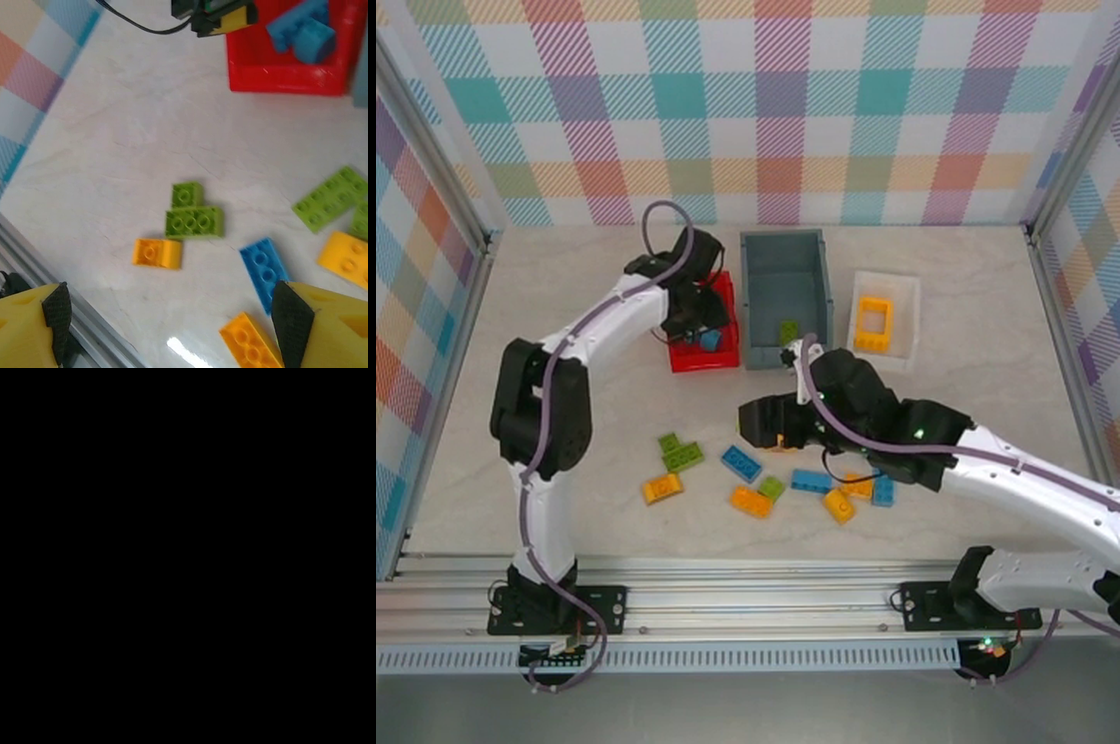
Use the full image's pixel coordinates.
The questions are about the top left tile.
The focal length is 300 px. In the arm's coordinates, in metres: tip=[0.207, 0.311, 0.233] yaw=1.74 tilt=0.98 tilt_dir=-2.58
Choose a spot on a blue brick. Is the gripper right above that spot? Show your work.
Blue brick: at (265, 265)
Going straight down, the gripper lands at: (294, 310)
Offset right in the picture ≈ -0.016 m
Offset up in the picture ≈ 0.039 m
Picture right, in the arm's axes = (cos(yaw), sin(yaw)) = (cos(1.74), sin(1.74)) = (-0.168, 0.986)
Picture up, in the arm's axes = (-sin(yaw), cos(yaw)) = (-0.986, -0.168)
Move = offset right * picture right + offset up * picture up = -0.016 * (-0.168, 0.986) + 0.039 * (-0.986, -0.168) = (-0.036, -0.022) m
New position = tip + move = (0.207, 0.311) + (-0.036, -0.022) = (0.171, 0.289) m
Length of the move = sqrt((-0.036)^2 + (-0.022)^2) = 0.042 m
Lined up (within 0.02 m)? 0.042 >= 0.02, so no
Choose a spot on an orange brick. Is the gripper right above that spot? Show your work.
Orange brick: at (158, 253)
Going straight down, the gripper lands at: (294, 310)
Offset right in the picture ≈ -0.133 m
Offset up in the picture ≈ 0.062 m
Picture right, in the arm's axes = (cos(yaw), sin(yaw)) = (cos(1.74), sin(1.74)) = (-0.168, 0.986)
Picture up, in the arm's axes = (-sin(yaw), cos(yaw)) = (-0.986, -0.168)
Move = offset right * picture right + offset up * picture up = -0.133 * (-0.168, 0.986) + 0.062 * (-0.986, -0.168) = (-0.039, -0.142) m
New position = tip + move = (0.207, 0.311) + (-0.039, -0.142) = (0.168, 0.169) m
Length of the move = sqrt((-0.039)^2 + (-0.142)^2) = 0.147 m
Lined up (within 0.02 m)? 0.147 >= 0.02, so no
